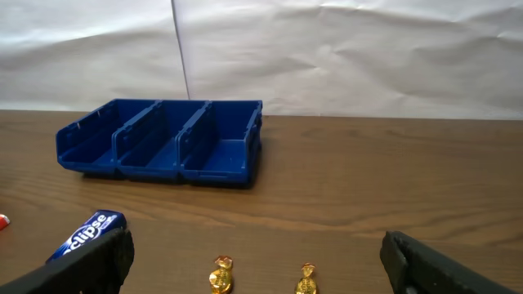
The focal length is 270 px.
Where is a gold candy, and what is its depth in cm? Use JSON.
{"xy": [221, 278], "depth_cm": 26.0}
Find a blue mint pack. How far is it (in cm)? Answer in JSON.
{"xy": [108, 220], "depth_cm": 31.5}
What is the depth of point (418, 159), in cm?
43.6
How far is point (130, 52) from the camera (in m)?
0.590
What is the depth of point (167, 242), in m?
0.314
